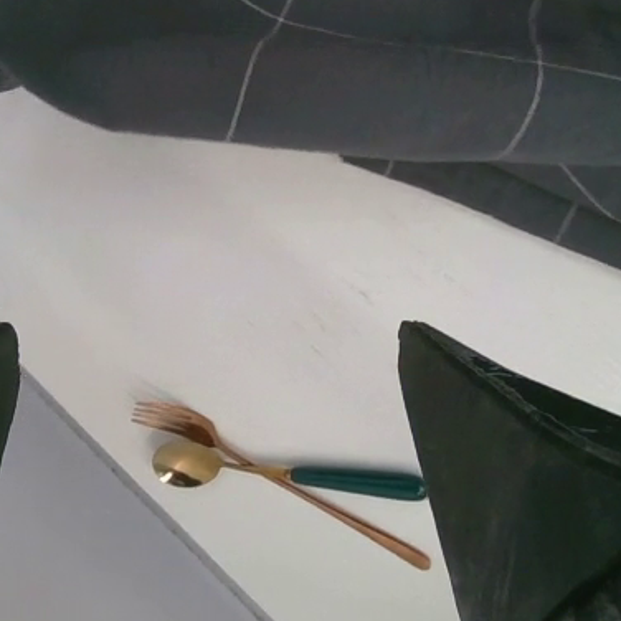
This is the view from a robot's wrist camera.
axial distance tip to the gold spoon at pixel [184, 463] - 90 millimetres
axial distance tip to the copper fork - 126 millimetres
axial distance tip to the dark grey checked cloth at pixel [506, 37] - 171 millimetres
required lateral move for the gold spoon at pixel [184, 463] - left
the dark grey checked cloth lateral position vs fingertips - right by 130 millimetres
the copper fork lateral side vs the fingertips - left
